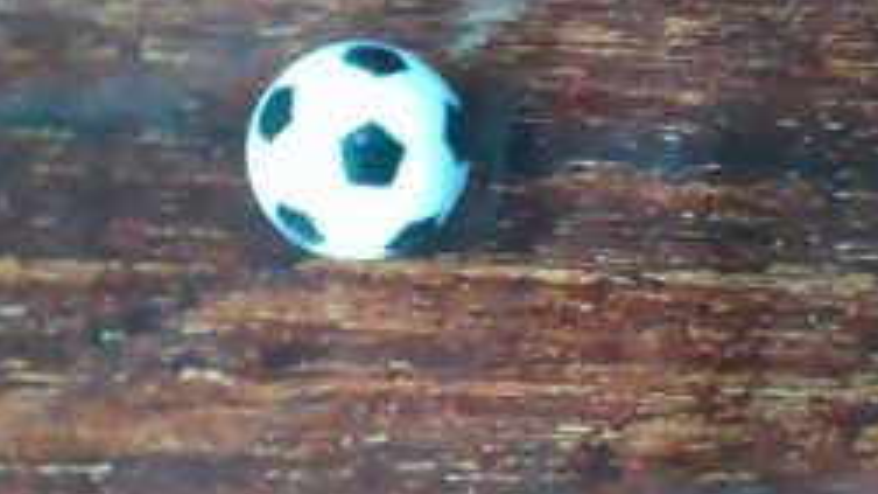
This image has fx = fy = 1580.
Q1. Can you estimate how wide the soccer ball near <355, 145> actually is? (Unit: centimetres)
A1. 3.6

